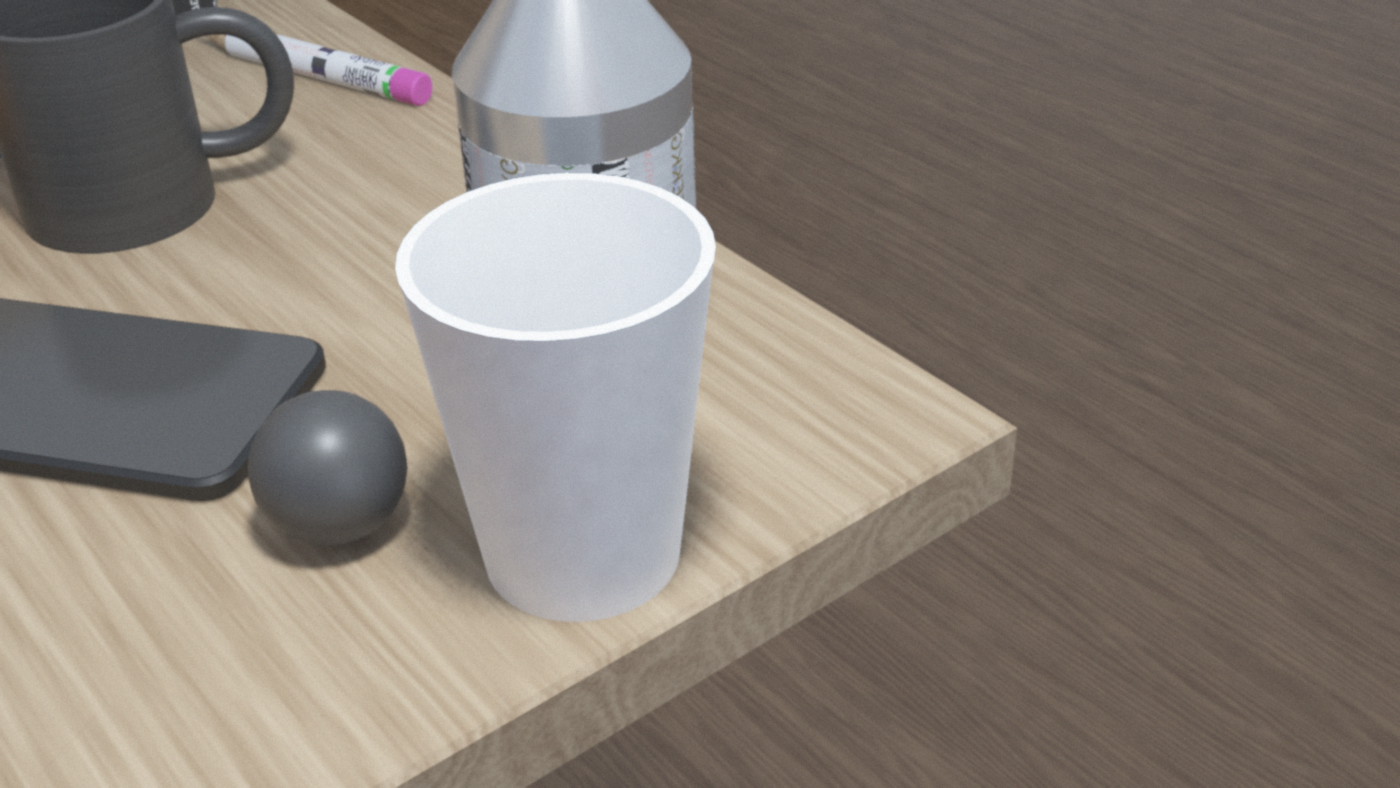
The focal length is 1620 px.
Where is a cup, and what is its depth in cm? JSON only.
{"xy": [566, 403], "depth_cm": 37.1}
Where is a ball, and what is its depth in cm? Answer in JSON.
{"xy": [327, 467], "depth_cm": 42.4}
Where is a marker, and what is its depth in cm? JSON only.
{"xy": [343, 69], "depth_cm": 67.8}
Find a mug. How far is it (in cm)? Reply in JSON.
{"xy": [118, 118], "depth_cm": 55.6}
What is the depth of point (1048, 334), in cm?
199.4
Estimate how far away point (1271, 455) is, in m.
1.794
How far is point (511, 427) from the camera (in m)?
0.378
